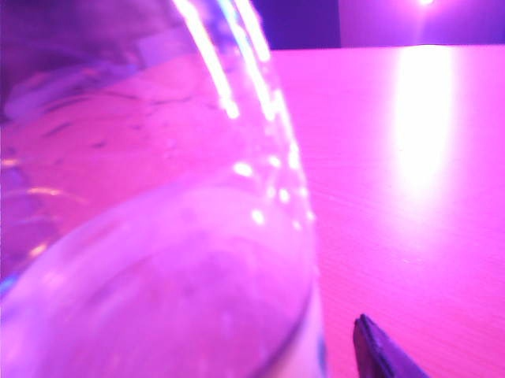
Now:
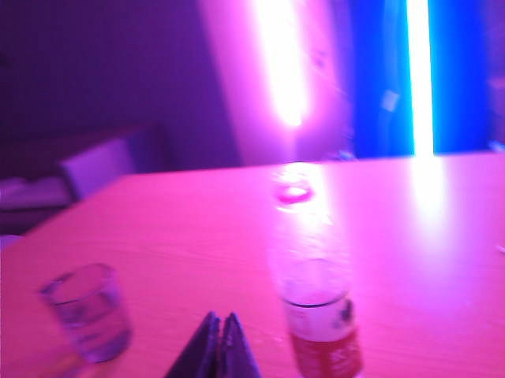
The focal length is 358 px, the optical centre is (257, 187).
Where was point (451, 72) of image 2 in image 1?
out of view
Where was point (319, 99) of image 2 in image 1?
out of view
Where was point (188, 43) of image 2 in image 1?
out of view
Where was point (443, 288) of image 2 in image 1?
out of view
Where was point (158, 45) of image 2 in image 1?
out of view
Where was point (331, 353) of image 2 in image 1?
out of view
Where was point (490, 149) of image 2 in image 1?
out of view
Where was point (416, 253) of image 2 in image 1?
out of view
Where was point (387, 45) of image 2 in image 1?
out of view
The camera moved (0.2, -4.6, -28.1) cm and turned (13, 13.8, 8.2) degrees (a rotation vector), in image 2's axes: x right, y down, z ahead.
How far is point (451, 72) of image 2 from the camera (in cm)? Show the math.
Match in image 1: out of view, so can't triangulate
Depth ≈ 128.8 cm
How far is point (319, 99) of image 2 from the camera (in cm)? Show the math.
Match in image 1: out of view, so can't triangulate
Depth ≈ 165.9 cm
